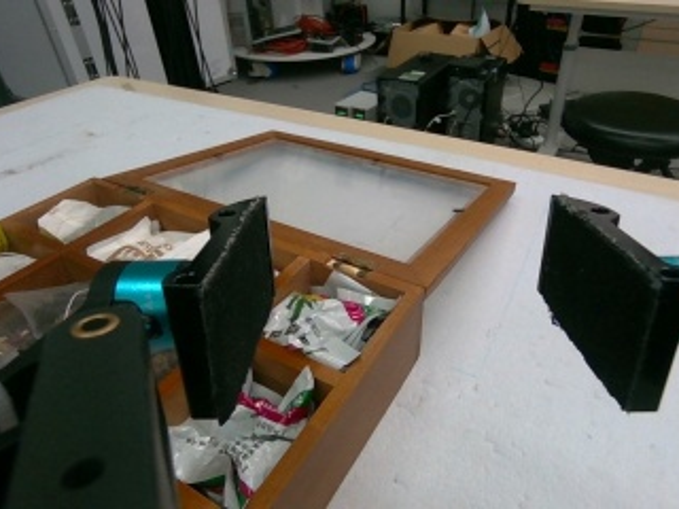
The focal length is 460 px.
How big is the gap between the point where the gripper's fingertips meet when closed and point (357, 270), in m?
0.127

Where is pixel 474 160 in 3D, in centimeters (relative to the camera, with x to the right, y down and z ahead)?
(13.2, -9.3, 44.3)

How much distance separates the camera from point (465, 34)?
2333 millimetres

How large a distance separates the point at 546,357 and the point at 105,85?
29.04 inches

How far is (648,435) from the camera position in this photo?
20.7 cm

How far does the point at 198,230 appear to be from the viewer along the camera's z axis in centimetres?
29.0

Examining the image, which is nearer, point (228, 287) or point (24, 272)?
point (228, 287)

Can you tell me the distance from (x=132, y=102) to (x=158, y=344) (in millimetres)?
637

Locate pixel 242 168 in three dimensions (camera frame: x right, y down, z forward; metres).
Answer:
(-0.087, -0.078, 0.425)

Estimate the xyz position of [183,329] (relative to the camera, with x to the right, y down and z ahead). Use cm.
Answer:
(-2.6, 1.3, 7.9)

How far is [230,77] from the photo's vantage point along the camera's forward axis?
2.692 m

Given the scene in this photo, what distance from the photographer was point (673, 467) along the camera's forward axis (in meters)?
0.195

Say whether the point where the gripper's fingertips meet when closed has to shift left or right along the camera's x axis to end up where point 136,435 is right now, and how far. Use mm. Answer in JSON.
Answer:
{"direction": "left", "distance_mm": 39}

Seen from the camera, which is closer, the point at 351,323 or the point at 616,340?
the point at 616,340

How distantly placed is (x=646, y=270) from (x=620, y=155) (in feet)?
3.528

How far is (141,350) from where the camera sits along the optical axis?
66 mm

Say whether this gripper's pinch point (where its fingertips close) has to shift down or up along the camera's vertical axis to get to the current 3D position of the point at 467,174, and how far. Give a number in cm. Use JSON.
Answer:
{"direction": "up", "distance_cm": 7.5}

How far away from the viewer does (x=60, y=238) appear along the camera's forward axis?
0.301m

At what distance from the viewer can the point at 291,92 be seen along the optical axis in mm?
2607

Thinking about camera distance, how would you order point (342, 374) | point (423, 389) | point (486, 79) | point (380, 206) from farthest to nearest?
point (486, 79)
point (380, 206)
point (423, 389)
point (342, 374)

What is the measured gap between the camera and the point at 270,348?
7.84 inches

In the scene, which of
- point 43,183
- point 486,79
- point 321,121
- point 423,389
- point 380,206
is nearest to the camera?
point 423,389

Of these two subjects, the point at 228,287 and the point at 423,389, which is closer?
the point at 228,287

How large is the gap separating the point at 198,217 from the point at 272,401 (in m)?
0.140

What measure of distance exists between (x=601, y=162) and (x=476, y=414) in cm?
100.5

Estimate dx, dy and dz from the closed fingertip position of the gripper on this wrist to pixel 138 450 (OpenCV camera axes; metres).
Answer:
(-0.038, 0.012, -0.061)

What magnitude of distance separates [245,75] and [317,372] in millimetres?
2976
